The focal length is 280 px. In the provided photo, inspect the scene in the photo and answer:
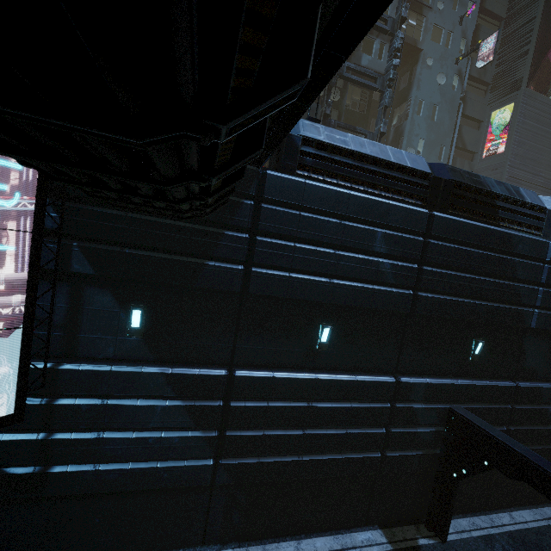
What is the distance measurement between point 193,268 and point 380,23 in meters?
23.4

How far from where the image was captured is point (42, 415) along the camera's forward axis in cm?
704

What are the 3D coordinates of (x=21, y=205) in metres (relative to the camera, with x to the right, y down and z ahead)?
(-5.96, -1.64, 6.46)

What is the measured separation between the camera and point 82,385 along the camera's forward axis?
23.6 feet

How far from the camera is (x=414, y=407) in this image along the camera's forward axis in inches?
400

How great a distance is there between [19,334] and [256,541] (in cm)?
972

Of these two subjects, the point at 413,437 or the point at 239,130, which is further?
the point at 413,437

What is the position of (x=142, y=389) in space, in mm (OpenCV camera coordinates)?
(-3672, 3149, 7605)

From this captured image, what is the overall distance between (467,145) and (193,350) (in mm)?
31546

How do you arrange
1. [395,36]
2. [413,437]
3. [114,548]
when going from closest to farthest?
1. [114,548]
2. [413,437]
3. [395,36]

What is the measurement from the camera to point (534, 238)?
1082 centimetres

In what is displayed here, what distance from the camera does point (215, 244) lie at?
7.69 metres

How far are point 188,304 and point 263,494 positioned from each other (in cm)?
691

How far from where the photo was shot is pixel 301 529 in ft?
31.8

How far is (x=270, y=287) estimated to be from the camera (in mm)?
8234

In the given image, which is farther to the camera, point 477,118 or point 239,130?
point 477,118

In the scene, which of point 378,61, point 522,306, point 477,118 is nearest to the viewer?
point 522,306

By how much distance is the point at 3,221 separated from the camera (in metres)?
6.40

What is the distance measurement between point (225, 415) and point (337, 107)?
73.5ft

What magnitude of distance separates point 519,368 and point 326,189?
1145cm

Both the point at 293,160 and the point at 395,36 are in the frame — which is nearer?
the point at 293,160

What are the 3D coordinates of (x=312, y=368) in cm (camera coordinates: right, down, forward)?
(124, 307, 913)

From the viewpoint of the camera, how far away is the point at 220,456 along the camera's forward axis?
8617 millimetres
